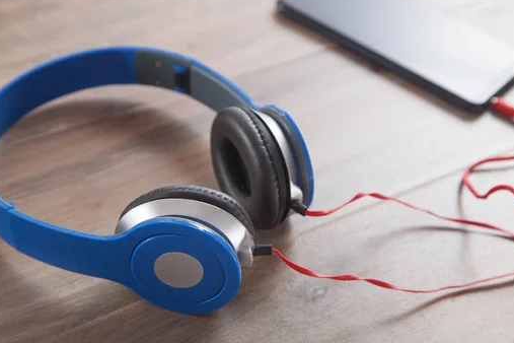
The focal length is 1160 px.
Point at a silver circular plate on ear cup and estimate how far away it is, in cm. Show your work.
Pixel: (197, 217)
Edges: (132, 208), (252, 237)
Apparent size = √((252 - 132)² + (237 - 208)²) = 123 px
Real size ≈ 5.7 cm
Depth = focal length × real size / apparent size = 1160 × 5.7 / 123 = 53.8 cm
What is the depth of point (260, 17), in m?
0.75
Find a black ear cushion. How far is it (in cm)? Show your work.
Pixel: (197, 197)
Edges: (130, 202), (245, 211)
Apparent size = √((245 - 130)² + (211 - 202)²) = 115 px
Real size ≈ 5.4 cm
Depth = focal length × real size / apparent size = 1160 × 5.4 / 115 = 54.5 cm
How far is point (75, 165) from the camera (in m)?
0.64
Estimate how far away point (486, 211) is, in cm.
62.4
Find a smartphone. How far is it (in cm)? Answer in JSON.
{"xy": [406, 37], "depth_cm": 72.4}
